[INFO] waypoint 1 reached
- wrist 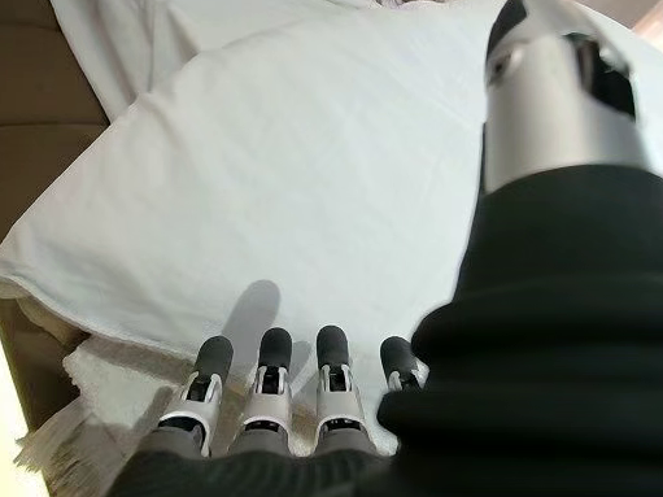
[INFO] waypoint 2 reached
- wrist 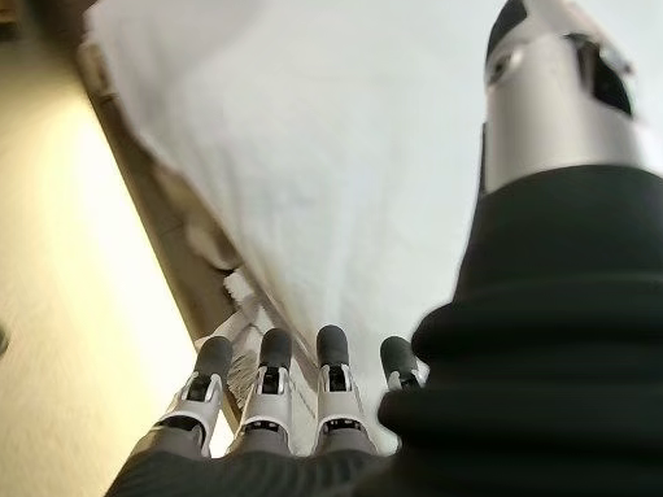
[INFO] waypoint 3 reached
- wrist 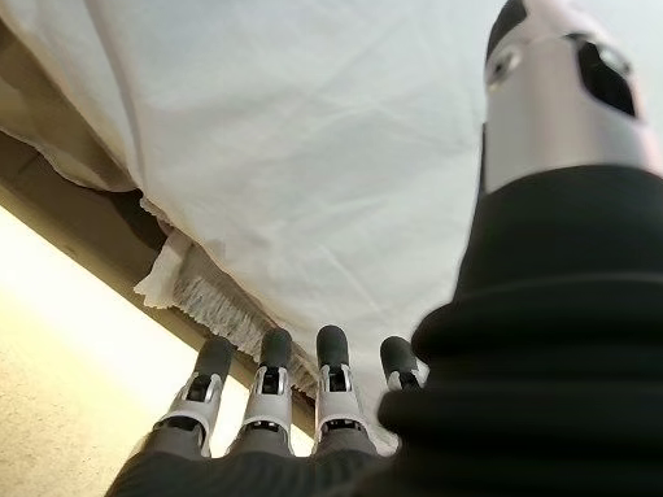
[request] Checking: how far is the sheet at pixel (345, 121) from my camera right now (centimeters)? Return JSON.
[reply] {"estimate_cm": 19.8}
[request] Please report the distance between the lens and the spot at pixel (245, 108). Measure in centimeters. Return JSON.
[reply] {"estimate_cm": 19.2}
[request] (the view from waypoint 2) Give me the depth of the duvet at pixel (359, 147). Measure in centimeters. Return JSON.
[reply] {"estimate_cm": 25.6}
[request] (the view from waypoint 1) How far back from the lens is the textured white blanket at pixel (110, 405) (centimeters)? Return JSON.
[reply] {"estimate_cm": 23.7}
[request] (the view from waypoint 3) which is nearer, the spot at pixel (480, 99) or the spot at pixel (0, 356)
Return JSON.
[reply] {"estimate": "spot at pixel (480, 99)"}
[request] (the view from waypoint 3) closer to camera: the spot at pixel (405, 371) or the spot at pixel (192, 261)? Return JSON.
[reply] {"estimate": "spot at pixel (405, 371)"}
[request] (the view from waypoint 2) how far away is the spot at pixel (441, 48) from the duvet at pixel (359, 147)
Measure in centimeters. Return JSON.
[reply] {"estimate_cm": 9.6}
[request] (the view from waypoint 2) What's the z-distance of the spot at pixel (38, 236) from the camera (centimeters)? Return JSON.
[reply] {"estimate_cm": 51.1}
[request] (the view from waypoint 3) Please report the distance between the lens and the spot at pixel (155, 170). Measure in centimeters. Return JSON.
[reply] {"estimate_cm": 21.0}
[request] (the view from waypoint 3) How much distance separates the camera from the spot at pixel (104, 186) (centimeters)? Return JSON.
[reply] {"estimate_cm": 28.0}
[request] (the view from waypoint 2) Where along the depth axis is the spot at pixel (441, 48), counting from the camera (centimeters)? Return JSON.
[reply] {"estimate_cm": 27.9}
